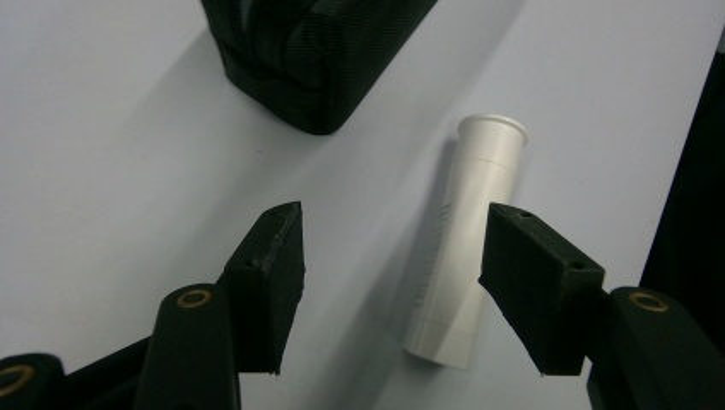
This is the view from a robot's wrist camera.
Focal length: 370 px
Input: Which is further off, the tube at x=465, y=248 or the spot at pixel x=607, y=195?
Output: the spot at pixel x=607, y=195
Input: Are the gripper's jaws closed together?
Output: No, the jaws are open with a gap between them.
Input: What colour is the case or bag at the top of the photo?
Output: It is black.
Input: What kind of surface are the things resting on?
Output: A smooth, pale tabletop
